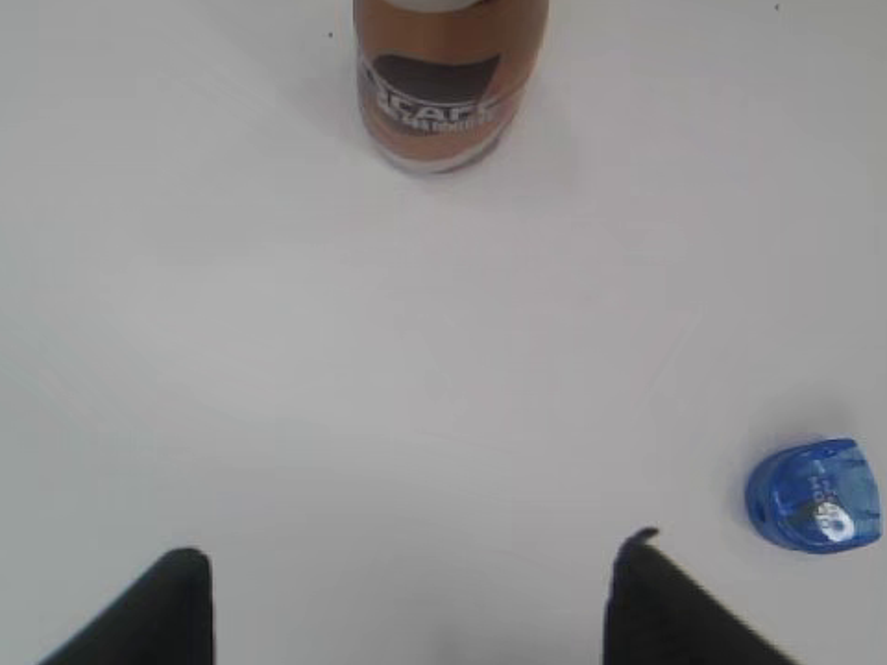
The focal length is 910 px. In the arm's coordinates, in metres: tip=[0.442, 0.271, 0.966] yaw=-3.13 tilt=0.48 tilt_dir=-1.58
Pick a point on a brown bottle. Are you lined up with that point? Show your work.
Brown bottle: pixel (449, 28)
Spot straight below the gripper: (397, 523)
Offset right in the picture ≈ 0.012 m
Offset up in the picture ≈ 0.134 m
Picture right, in the arm's axes = (cos(yaw), sin(yaw)) = (cos(-3.13), sin(-3.13)) = (-1.000, -0.012)
Picture up, in the arm's axes = (-sin(yaw), cos(yaw)) = (0.012, -1.000)
Move = offset right × picture right + offset up × picture up = 0.012 × (-1.000, -0.012) + 0.134 × (0.012, -1.000) = (-0.010, -0.134) m
Target = tip + move = (0.442, 0.271) + (-0.010, -0.134) = (0.432, 0.137) m
Length of the move = √((-0.010)² + (-0.134)²) = 0.134 m
Lined up (within 0.02 m)? 0.134 ≥ 0.02, so no
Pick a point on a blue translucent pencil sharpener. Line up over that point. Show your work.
Blue translucent pencil sharpener: pixel (814, 494)
Spot straight below the gripper: (397, 523)
Offset right in the picture ≈ 0.138 m
Offset up in the picture ≈ 0.012 m
Picture right, in the arm's axes = (cos(yaw), sin(yaw)) = (cos(-3.13), sin(-3.13)) = (-1.000, -0.012)
Picture up, in the arm's axes = (-sin(yaw), cos(yaw)) = (0.012, -1.000)
Move = offset right × picture right + offset up × picture up = 0.138 × (-1.000, -0.012) + 0.012 × (0.012, -1.000) = (-0.138, -0.014) m
Target = tip + move = (0.442, 0.271) + (-0.138, -0.014) = (0.304, 0.257) m
Length of the move = √((-0.138)² + (-0.014)²) = 0.139 m
Lined up already (within 0.02 m)? 0.139 ≥ 0.02, so no
